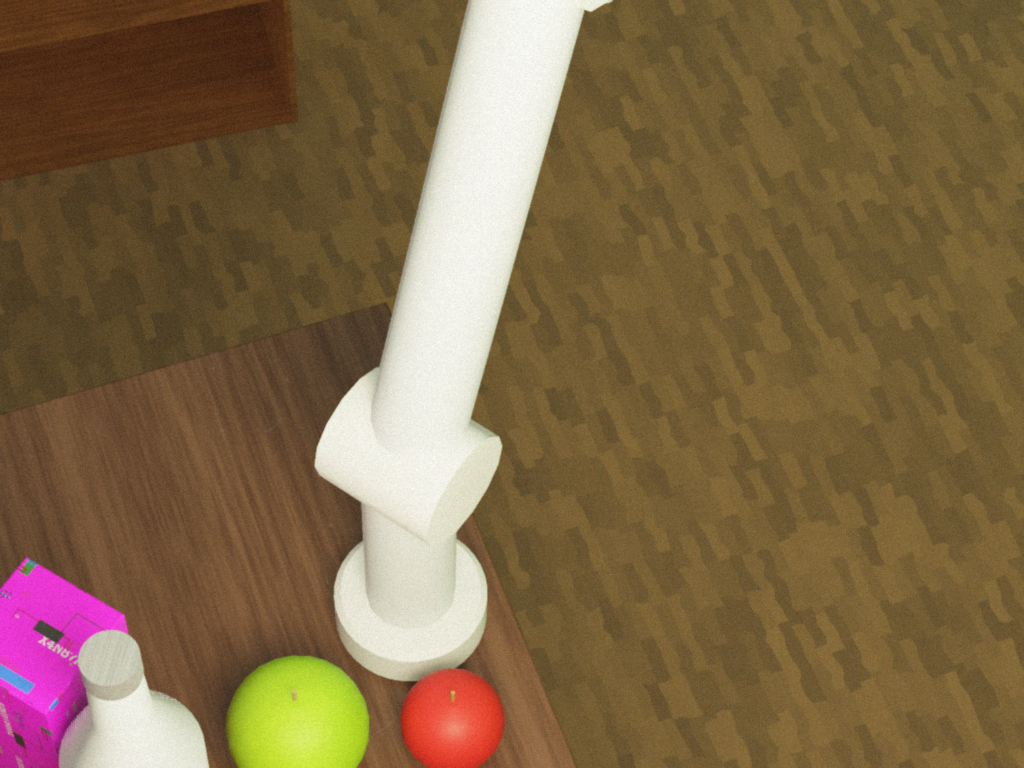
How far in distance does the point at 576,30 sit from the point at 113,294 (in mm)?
1451

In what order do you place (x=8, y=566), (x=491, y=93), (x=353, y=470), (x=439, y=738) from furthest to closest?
(x=8, y=566) → (x=439, y=738) → (x=353, y=470) → (x=491, y=93)

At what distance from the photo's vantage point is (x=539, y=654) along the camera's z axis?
244.7 centimetres

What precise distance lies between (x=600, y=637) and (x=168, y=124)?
733mm

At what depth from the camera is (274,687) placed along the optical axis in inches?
59.91

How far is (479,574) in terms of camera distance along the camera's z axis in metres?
1.610

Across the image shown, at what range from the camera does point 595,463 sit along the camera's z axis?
255.7 cm

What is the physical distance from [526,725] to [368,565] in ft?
0.471

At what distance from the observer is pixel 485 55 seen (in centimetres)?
125.8

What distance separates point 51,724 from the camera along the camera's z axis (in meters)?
1.375

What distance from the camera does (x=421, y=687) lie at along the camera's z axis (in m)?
1.552

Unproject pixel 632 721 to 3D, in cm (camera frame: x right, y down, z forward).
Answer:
(11.0, 30.8, 241.4)

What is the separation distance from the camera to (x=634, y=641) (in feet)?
8.060

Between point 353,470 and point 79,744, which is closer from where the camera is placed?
point 79,744

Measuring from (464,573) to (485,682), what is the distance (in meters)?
0.080

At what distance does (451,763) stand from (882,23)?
151.4 centimetres

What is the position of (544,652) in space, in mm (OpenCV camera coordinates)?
(30, 249, 2448)

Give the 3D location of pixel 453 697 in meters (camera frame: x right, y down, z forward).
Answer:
(-0.034, 0.182, 1.535)

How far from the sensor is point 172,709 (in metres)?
1.363

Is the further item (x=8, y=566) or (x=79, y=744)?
(x=8, y=566)

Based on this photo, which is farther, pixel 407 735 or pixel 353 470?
pixel 407 735

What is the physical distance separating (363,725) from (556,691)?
90.6cm

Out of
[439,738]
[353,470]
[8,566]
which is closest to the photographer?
[353,470]
